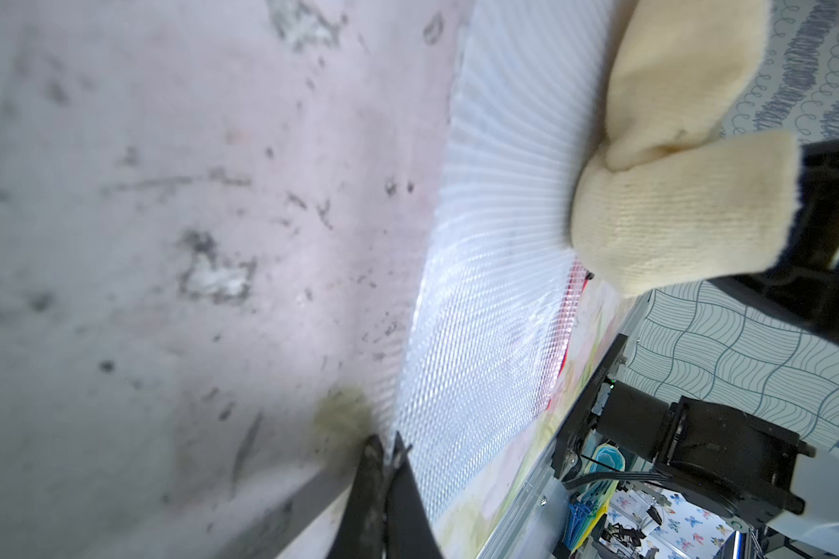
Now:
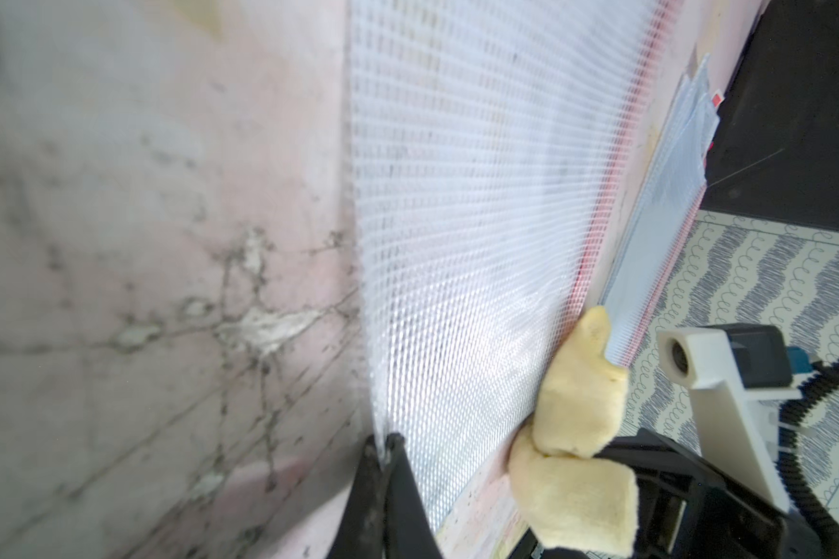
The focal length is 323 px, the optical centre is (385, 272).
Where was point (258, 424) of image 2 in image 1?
moved
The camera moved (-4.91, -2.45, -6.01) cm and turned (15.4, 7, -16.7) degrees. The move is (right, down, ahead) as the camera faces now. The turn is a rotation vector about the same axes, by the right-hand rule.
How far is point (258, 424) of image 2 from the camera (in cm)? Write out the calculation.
In image 1: it moved, so can't triangulate
Estimated depth ~ 6.6 cm
